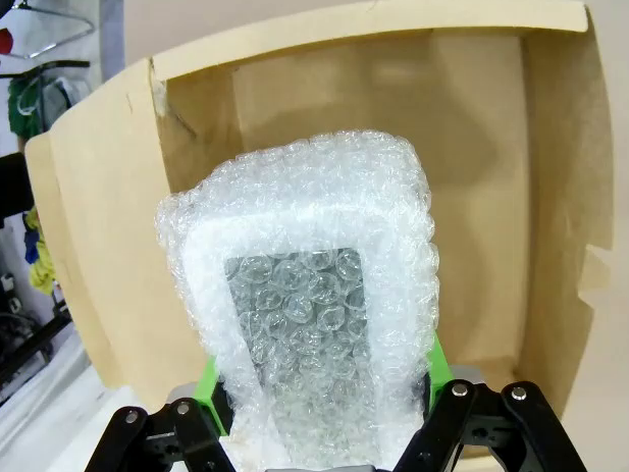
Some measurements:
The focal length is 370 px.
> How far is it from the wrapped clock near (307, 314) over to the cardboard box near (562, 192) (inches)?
Close to 5.8 in.
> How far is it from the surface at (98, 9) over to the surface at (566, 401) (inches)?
Close to 64.4 in.
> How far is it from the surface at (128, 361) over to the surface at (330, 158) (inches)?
Close to 9.2 in.
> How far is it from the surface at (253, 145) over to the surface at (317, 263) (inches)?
Close to 5.9 in.
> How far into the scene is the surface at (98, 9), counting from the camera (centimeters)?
I'd estimate 106.0 cm.
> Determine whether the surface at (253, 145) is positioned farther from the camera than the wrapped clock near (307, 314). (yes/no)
Yes
